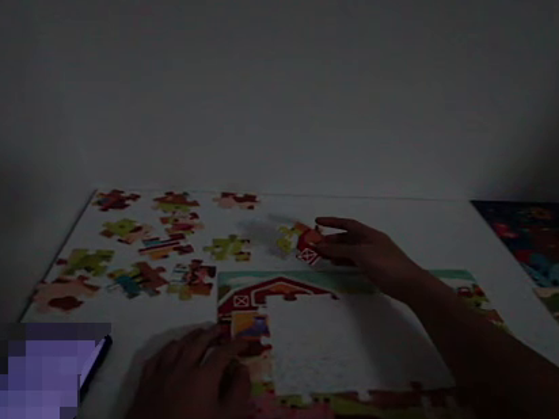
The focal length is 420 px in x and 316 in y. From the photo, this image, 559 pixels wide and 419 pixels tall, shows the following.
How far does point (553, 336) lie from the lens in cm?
43.9

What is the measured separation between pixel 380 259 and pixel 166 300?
23.3 centimetres

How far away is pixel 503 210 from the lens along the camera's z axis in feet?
2.222

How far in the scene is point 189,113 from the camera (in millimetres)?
662

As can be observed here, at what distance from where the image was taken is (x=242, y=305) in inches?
17.54

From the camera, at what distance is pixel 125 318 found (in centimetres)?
41.9

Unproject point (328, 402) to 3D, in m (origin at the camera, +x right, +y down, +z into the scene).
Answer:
(0.043, 0.224, 0.350)

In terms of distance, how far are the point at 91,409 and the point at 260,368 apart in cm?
14.5

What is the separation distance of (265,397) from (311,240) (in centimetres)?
22.2

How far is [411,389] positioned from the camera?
0.368 metres

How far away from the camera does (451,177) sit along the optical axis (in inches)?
27.38

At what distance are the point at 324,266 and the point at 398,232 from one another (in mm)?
177

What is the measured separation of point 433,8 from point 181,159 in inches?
19.94

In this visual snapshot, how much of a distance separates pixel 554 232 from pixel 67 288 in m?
0.672

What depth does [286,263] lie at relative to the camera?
51.6 centimetres

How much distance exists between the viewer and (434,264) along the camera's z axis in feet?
1.789

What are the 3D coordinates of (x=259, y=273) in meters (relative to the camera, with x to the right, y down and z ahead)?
(-0.023, 0.102, 0.496)

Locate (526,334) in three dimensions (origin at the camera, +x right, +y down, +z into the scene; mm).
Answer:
(268, 181, 441)
